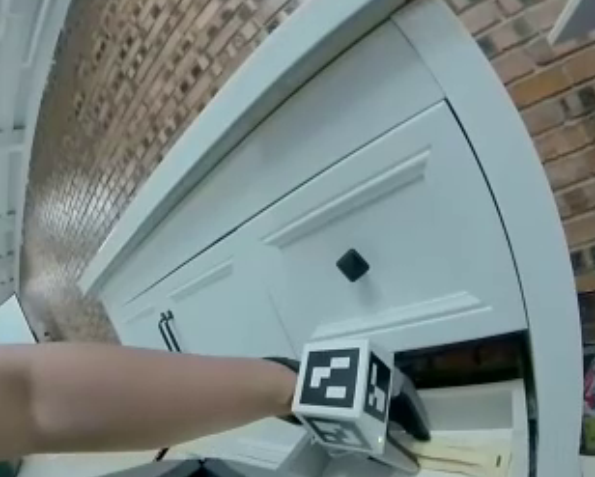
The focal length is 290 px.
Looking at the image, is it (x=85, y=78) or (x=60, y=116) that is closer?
(x=85, y=78)

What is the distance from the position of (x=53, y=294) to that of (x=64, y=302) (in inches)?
20.43

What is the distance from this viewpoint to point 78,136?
59.32 inches

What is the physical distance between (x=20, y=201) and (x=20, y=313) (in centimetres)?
146.0

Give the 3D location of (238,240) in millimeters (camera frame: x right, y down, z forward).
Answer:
(-83, 1, 423)

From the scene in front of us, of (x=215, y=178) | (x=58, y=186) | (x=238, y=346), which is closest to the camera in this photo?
(x=215, y=178)

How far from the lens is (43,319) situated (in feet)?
11.27

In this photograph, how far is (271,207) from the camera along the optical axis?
1.270ft

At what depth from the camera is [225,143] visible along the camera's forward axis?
0.38 metres

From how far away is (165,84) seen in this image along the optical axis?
1060 mm

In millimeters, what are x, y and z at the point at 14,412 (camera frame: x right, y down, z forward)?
(-218, 129, 129)

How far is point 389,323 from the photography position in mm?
343

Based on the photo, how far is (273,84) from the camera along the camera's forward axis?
0.32m

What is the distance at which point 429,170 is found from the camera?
0.967 feet

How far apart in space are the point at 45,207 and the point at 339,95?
2.95m

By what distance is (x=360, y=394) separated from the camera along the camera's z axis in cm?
21.4

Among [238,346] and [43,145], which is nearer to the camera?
[238,346]

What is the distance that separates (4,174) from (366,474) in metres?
4.02

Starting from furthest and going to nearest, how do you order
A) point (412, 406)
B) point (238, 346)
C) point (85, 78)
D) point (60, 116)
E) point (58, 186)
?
point (58, 186) → point (60, 116) → point (85, 78) → point (238, 346) → point (412, 406)

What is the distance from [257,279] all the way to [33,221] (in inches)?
137.92

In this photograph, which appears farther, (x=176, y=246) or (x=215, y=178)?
(x=176, y=246)

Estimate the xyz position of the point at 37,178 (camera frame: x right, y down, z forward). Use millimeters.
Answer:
(-2327, -731, 2092)

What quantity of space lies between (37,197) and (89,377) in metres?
3.14
